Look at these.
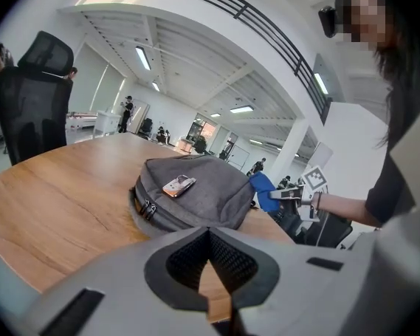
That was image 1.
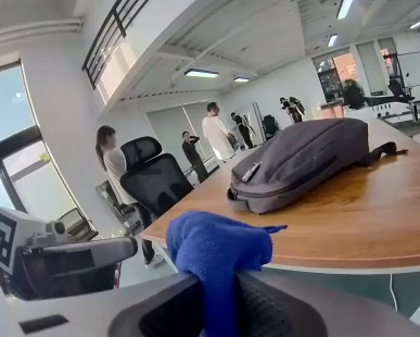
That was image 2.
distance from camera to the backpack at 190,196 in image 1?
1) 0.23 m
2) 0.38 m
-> 1) 0.23 m
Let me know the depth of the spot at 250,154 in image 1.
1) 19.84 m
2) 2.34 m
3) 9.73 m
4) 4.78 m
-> 4) 4.78 m
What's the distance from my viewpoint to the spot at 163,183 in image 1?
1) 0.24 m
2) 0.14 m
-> 1) 0.24 m
